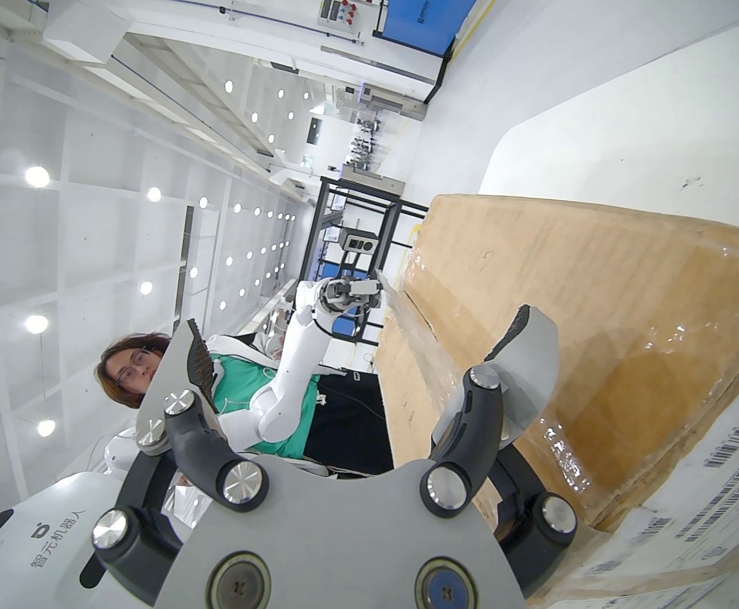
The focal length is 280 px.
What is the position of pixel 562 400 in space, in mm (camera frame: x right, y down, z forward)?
(90, 44, 116)

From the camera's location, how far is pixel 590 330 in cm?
11.0

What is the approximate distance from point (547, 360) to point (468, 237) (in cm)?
16.8

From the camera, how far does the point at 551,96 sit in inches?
56.59

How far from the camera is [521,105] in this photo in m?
1.730

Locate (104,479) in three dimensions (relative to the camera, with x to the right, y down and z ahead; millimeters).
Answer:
(-392, 281, 414)

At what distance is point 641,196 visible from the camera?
0.233m

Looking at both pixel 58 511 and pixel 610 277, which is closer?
pixel 610 277

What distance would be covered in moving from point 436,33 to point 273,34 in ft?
6.102

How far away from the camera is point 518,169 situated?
44.8 centimetres

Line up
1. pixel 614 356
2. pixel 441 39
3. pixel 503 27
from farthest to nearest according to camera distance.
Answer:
pixel 441 39 > pixel 503 27 > pixel 614 356

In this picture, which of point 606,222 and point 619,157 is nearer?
point 606,222

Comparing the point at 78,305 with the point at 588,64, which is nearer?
the point at 588,64

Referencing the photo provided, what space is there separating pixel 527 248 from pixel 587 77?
1784 mm

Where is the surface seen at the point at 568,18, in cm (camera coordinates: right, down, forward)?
(120.3, -159.1, 134.5)

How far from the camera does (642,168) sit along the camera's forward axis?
0.236 m

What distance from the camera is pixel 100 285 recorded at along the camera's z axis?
343.1cm

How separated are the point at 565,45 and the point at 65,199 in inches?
176.98

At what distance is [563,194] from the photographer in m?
0.336

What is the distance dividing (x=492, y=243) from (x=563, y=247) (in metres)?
0.063

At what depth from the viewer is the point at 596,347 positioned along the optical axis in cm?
10.6

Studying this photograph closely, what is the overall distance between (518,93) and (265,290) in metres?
6.063

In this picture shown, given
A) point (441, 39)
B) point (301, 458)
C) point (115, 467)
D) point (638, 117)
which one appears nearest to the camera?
point (638, 117)
